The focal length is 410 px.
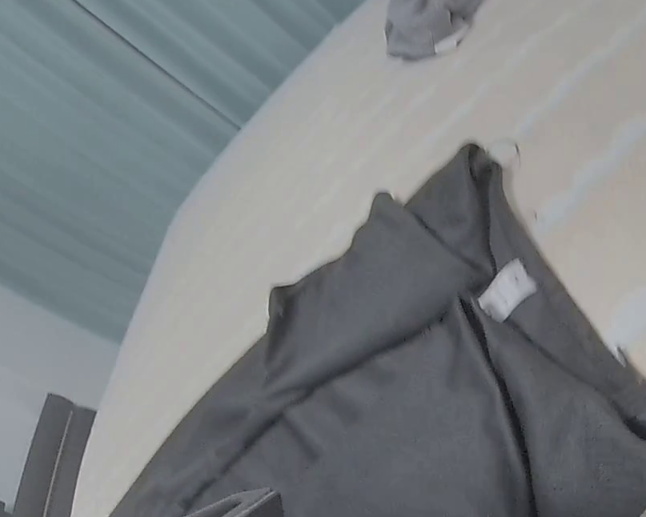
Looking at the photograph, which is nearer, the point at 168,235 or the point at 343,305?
the point at 343,305

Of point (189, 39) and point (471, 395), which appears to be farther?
point (189, 39)

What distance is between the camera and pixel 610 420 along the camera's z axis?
10.3cm

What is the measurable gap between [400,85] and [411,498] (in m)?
0.42

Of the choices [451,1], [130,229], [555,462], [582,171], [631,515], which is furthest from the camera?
[130,229]

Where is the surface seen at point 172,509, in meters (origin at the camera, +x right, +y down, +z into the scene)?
(-0.149, 0.219, 0.348)

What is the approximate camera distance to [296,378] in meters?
0.27

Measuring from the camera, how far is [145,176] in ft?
6.26

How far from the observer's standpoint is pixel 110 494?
0.59 meters

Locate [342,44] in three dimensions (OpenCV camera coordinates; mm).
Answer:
(23, -492, 923)

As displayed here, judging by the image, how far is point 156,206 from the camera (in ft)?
6.57

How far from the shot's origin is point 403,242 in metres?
0.25

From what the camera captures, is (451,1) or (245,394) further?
(451,1)

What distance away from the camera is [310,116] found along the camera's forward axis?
0.70 m

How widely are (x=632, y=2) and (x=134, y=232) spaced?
87.26 inches

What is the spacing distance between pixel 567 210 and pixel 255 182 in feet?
2.02

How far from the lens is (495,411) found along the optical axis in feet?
0.46

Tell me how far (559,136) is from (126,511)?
58.7cm

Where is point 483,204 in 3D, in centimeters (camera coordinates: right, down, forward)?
(8.8, -3.2, 22.0)

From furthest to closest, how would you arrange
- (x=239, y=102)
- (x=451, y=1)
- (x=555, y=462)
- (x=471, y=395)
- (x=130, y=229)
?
1. (x=130, y=229)
2. (x=239, y=102)
3. (x=451, y=1)
4. (x=471, y=395)
5. (x=555, y=462)

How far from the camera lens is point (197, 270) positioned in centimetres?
75.2

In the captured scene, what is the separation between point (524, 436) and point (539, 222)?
4.32 inches

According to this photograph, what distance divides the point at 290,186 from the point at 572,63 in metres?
0.38
